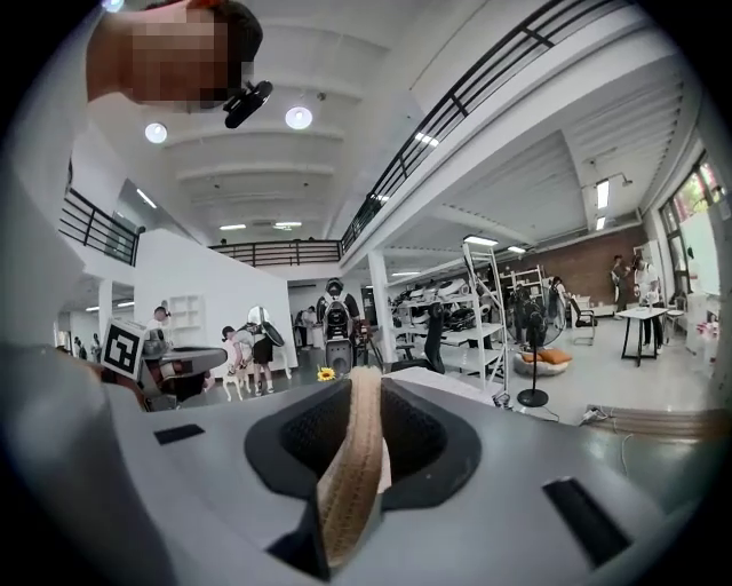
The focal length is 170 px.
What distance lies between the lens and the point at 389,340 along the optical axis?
332.5cm

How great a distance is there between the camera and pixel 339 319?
6.443ft

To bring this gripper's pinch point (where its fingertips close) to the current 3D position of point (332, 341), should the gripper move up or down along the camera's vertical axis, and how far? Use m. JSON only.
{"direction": "down", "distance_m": 0.478}

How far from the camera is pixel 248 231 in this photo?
6951 millimetres

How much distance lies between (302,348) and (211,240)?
6.822 metres

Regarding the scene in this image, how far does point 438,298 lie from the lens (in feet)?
6.972

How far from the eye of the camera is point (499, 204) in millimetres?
2335

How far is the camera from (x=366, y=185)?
224.92 inches

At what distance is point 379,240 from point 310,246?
3083 mm

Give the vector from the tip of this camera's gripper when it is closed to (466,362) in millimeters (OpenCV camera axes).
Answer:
(1212, 760, 1761)

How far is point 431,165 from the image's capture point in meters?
1.605

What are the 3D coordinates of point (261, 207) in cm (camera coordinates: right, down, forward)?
(-436.8, -363.1, 609.2)

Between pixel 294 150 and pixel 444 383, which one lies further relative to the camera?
pixel 294 150

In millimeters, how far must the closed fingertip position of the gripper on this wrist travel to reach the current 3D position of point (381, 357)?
3578

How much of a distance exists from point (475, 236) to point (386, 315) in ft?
7.761

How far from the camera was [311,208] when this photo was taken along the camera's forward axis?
701.0 cm

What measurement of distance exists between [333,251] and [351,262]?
1343 mm

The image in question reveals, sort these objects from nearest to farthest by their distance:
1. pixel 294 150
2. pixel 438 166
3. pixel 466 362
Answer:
pixel 438 166
pixel 466 362
pixel 294 150

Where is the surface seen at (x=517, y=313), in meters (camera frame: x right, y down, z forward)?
(3.698, 0.433, 3.464)

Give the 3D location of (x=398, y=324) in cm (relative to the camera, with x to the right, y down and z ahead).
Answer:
(58.3, 53.6, 313.8)

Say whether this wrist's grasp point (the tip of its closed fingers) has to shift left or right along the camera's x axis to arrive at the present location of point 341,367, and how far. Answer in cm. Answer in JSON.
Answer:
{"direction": "left", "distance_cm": 28.7}

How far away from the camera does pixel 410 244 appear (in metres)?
4.139

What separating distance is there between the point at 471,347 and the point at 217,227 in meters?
10.168

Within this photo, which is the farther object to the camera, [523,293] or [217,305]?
[523,293]

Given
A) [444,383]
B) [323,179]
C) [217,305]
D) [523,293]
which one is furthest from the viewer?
[323,179]

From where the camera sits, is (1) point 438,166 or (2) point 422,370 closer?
(2) point 422,370

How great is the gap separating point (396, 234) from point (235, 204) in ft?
22.128
